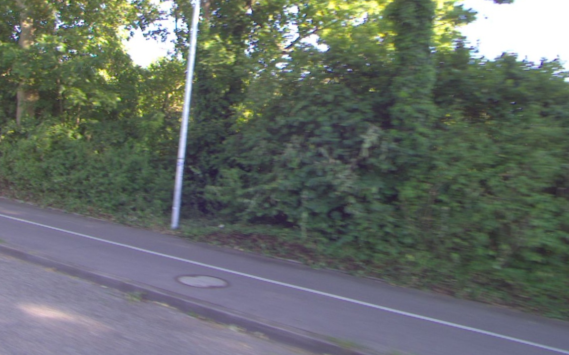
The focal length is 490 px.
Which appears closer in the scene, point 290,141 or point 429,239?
point 429,239

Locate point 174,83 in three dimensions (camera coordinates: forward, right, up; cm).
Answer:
(2009, -460, 374)

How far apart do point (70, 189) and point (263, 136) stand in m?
5.58

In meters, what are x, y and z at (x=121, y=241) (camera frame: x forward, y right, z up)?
(9.01, -3.10, -1.17)

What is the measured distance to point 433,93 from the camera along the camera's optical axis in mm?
9674

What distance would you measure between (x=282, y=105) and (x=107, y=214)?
4.98 meters

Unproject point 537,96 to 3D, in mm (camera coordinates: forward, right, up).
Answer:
(8980, 4373, 1361)

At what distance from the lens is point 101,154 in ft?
45.0

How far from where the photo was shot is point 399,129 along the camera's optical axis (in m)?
8.97

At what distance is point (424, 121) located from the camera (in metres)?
8.75

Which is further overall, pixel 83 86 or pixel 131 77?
pixel 131 77

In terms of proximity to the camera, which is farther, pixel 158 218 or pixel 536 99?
pixel 158 218

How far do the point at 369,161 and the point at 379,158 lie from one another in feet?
0.61

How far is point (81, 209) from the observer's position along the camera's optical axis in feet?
38.7

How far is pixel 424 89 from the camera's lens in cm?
875

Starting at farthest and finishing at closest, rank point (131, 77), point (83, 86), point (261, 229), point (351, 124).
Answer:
point (131, 77) > point (83, 86) > point (261, 229) > point (351, 124)

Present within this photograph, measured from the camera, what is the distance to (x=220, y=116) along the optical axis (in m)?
13.6

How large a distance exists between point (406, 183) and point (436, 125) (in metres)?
1.23

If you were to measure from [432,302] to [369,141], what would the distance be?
2.77 m

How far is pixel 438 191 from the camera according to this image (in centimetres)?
834

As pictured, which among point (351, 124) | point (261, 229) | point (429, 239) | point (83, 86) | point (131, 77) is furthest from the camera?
point (131, 77)

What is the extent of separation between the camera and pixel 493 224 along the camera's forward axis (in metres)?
7.64

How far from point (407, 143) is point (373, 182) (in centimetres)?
88
